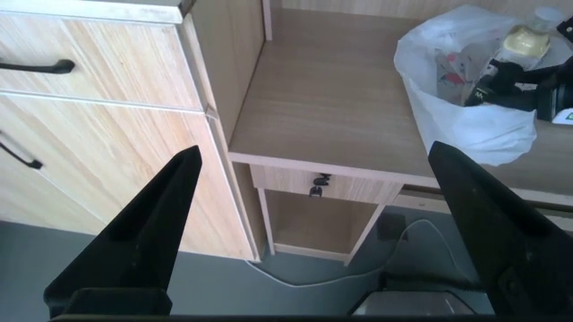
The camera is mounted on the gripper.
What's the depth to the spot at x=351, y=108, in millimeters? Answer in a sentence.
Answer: The spot at x=351, y=108 appears at a camera distance of 569 mm.
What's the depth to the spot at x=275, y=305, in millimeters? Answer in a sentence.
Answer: The spot at x=275, y=305 appears at a camera distance of 1034 mm.
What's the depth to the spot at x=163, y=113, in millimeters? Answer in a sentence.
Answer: The spot at x=163, y=113 appears at a camera distance of 429 mm.
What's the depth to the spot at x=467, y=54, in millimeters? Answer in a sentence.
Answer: The spot at x=467, y=54 appears at a camera distance of 629 mm.
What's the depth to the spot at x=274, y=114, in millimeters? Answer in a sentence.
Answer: The spot at x=274, y=114 appears at a camera distance of 561 mm.
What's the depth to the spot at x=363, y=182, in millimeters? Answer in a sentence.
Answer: The spot at x=363, y=182 appears at a camera distance of 552 mm.
